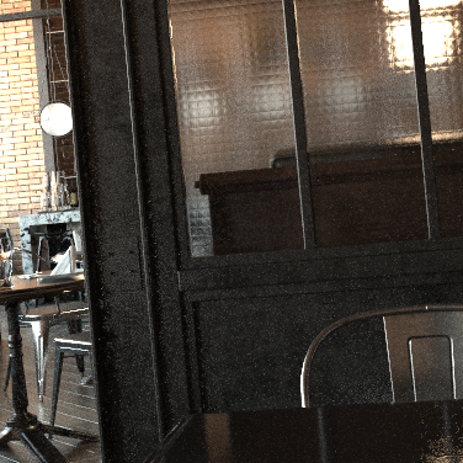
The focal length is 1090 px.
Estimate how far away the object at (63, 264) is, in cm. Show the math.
Edge pixels: (41, 281), (79, 249)
Real size ≈ 21.6 cm
Size in pixels = sqrt((79 - 41)^2 + (281 - 249)^2) = 50 px
Distance from the camera = focal length * real size / size in pixels = 1090 * 21.6 / 50 = 470.9 cm
